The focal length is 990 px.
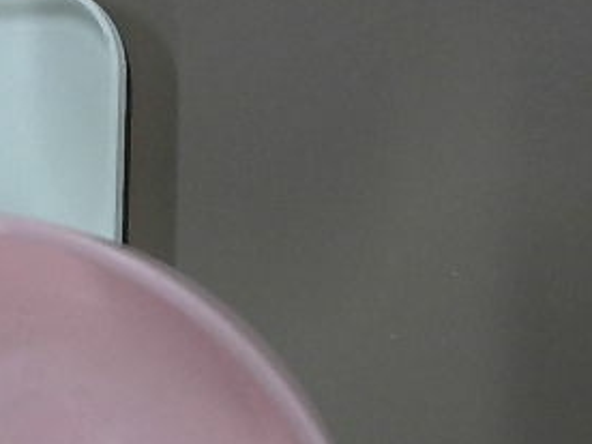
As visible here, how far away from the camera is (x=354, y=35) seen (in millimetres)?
328

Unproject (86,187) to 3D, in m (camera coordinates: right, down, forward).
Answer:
(-0.078, -0.013, 0.372)

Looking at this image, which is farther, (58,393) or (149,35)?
(149,35)

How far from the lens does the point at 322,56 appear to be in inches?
13.11

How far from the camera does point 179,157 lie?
35.8 cm

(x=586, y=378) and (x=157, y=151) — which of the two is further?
(x=157, y=151)

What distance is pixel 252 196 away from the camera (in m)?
0.347

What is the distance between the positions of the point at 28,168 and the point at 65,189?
0.062ft

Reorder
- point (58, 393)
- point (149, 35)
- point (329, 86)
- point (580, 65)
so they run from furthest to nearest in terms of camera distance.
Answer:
point (149, 35) → point (329, 86) → point (580, 65) → point (58, 393)

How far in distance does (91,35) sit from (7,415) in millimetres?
192

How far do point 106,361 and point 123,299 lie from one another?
13 mm

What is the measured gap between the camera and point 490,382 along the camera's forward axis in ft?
1.040

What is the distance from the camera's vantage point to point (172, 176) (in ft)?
1.179

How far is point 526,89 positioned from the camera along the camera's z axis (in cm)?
30.6

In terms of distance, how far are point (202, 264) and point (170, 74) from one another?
70mm

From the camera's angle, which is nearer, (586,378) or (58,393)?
(58,393)

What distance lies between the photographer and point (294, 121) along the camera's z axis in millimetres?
339

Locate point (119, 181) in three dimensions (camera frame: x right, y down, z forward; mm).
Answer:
(-64, -15, 359)

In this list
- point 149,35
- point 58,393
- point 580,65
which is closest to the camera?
point 58,393

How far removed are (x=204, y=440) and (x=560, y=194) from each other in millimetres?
150

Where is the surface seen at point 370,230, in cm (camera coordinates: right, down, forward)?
(2.4, 0.3, 33.0)

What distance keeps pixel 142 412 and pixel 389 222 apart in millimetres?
141

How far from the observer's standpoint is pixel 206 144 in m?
0.353
